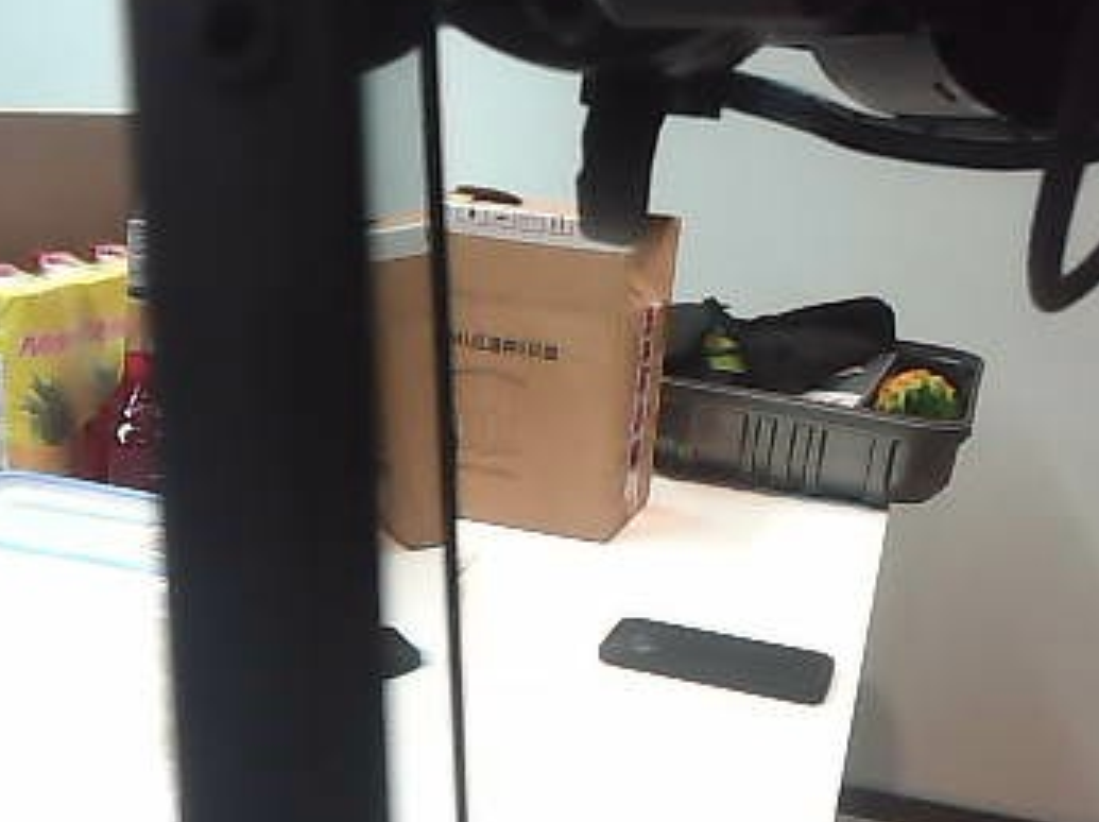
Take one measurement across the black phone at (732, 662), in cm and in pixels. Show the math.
Physical size ≈ 16.6 cm
Endpoints: (605, 637), (830, 682)
Size in pixels = sqrt((830 - 605)^2 + (682 - 637)^2) = 229 px
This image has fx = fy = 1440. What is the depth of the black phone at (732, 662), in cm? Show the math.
Depth = focal length * physical size / size in pixels = 1440 * 16.6 / 229 = 104.4 cm
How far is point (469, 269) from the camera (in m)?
1.29
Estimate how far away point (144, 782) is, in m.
0.82
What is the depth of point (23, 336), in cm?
103.6
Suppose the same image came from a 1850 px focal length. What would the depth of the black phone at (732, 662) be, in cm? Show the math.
Depth = focal length * physical size / size in pixels = 1850 * 16.6 / 229 = 134.1 cm
